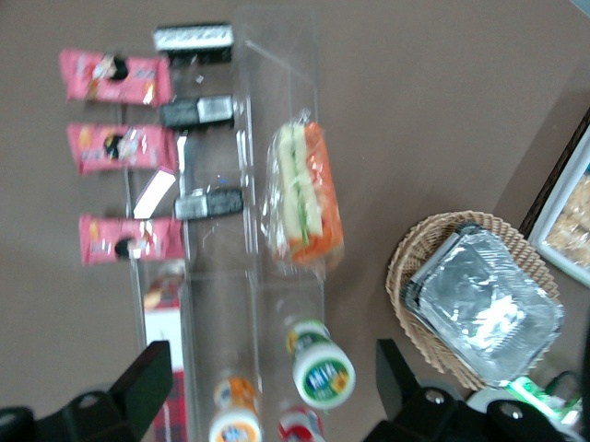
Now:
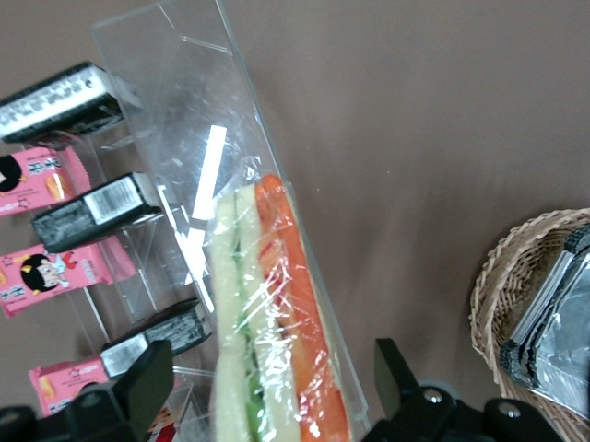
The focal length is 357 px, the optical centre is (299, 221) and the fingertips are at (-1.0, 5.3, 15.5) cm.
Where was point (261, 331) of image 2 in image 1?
[306, 188]
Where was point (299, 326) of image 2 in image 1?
[324, 192]
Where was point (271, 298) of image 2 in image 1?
[311, 178]
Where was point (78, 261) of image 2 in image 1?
[148, 148]
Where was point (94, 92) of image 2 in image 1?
[224, 42]
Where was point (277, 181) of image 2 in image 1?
[318, 126]
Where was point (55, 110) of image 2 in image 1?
[199, 44]
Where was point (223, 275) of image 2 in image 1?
[285, 163]
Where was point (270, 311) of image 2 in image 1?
[310, 182]
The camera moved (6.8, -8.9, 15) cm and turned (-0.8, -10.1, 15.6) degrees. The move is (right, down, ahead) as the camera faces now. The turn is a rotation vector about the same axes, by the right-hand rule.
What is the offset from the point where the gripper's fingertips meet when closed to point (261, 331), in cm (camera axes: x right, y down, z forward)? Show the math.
In image 1: (306, 188)
Lens distortion: small
Without the rotation = (306, 188) rotated by (0.8, 10.1, -15.6) degrees = (359, 173)
Disparity in y = 173 - 331 = -158 px
Pixels from centre = 173 - 221 = -48 px
Depth = (focal length · move down - pixels from centre · move ahead) / disparity = (357 · (-8.9) - (-48) · 15) / (-158) = (-3177.3 - (-720)) / (-158) = -2457.3 / (-158) = 15.6 cm
Right of the camera = (x - centre x) · depth / focal length = (261 - 299) · 15.6 / 357 = -1.7 cm
Down from the camera = (y - centre y) · depth / focal length = (331 - 221) · 15.6 / 357 = 4.8 cm
Offset = (right, down, depth) - fingertips = (-1.7, 4.8, 15.6) - (-1.0, 5.3, 15.5) = (-0.7, -0.5, 0.1) cm
Between the fingers? yes
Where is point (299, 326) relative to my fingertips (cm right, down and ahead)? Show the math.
In image 1: (324, 192)
Lens distortion: small
Without the rotation = (324, 192) rotated by (0.8, 10.1, -15.6) degrees = (378, 172)
Disparity in y = 172 - 326 = -154 px
Pixels from centre = 172 - 221 = -49 px
Depth = (focal length · move down - pixels from centre · move ahead) / disparity = (357 · (-8.9) - (-49) · 15) / (-154) = (-3177.3 - (-735)) / (-154) = -2442.3 / (-154) = 15.9 cm
Right of the camera = (x - centre x) · depth / focal length = (299 - 299) · 15.9 / 357 = 0.0 cm
Down from the camera = (y - centre y) · depth / focal length = (326 - 221) · 15.9 / 357 = 4.7 cm
Offset = (right, down, depth) - fingertips = (0.0, 4.7, 15.9) - (-1.0, 5.3, 15.5) = (1.0, -0.6, 0.4) cm
Between the fingers? yes
